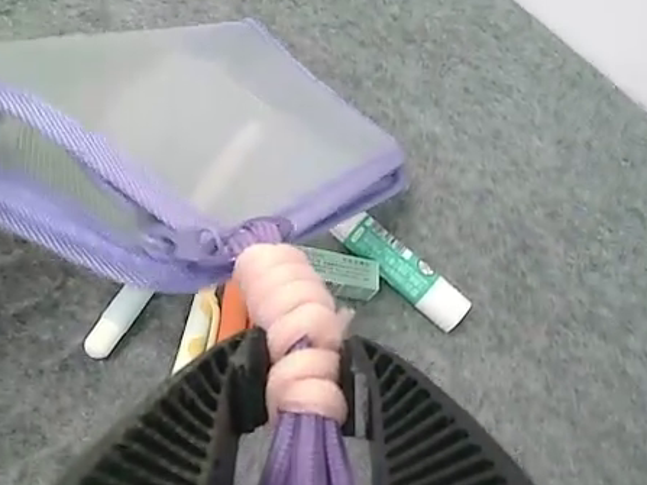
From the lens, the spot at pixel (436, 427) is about 97 mm away.
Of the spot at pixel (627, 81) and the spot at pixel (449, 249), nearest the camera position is the spot at pixel (449, 249).
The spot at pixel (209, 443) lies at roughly 97 mm from the camera.
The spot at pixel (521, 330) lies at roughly 346 mm from the camera.
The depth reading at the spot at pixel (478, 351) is 332 mm.
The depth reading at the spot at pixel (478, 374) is 325 mm.
